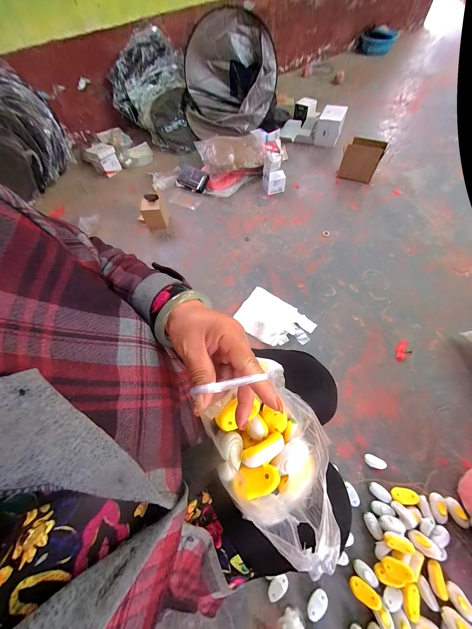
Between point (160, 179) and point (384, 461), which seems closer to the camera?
point (384, 461)

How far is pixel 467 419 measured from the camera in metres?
0.678

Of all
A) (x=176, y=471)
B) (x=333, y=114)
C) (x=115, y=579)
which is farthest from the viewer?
(x=333, y=114)

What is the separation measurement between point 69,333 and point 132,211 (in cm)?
128.6

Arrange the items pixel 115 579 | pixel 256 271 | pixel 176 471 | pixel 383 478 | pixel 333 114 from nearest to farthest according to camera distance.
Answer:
1. pixel 115 579
2. pixel 176 471
3. pixel 383 478
4. pixel 256 271
5. pixel 333 114

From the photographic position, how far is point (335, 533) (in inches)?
7.04

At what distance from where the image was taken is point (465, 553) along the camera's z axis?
0.547 metres

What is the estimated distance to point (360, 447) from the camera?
0.652m

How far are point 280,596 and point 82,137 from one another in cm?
284.7

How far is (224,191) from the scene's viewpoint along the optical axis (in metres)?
1.246

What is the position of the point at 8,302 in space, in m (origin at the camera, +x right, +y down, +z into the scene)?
(-0.151, -0.008, 0.145)

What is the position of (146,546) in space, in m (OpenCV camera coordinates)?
(-0.056, 0.146, 0.140)

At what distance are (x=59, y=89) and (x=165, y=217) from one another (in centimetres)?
168.6

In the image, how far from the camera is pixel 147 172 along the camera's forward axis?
1.419m

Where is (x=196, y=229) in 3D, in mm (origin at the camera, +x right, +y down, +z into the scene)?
(-194, -421, 1084)

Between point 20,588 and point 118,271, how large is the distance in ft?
0.831

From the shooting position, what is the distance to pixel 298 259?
1008 millimetres

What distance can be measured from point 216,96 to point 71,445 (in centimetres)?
206.2

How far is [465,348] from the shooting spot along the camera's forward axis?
786mm

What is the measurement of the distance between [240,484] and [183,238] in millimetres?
1076

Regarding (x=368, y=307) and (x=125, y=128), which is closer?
(x=368, y=307)

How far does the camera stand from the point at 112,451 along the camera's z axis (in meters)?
0.137

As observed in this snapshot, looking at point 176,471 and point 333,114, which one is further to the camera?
point 333,114
